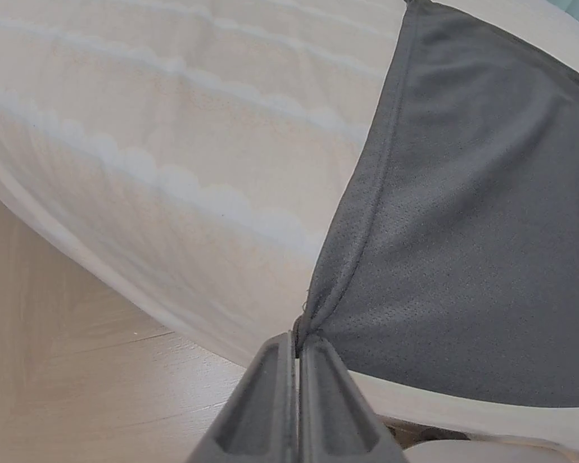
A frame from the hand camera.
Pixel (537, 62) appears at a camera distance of 0.261 metres.
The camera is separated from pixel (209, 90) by 0.165 metres.
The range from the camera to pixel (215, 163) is 0.144 metres.
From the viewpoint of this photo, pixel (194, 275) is 0.152 metres away.
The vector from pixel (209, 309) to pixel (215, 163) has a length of 0.089 metres.
